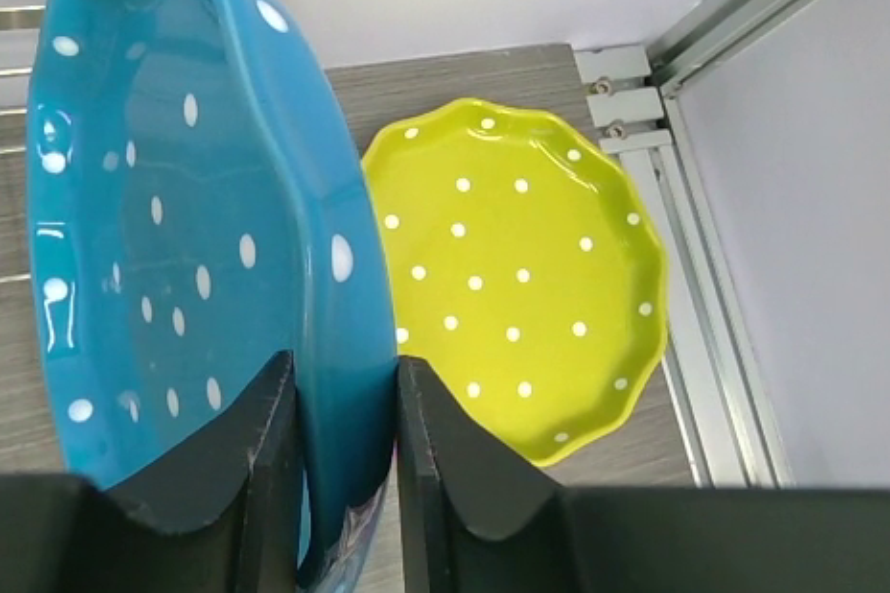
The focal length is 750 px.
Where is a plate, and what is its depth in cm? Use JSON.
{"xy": [526, 261], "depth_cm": 41.3}
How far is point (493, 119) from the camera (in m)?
0.413
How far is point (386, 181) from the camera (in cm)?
40.1
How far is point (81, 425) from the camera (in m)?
0.256
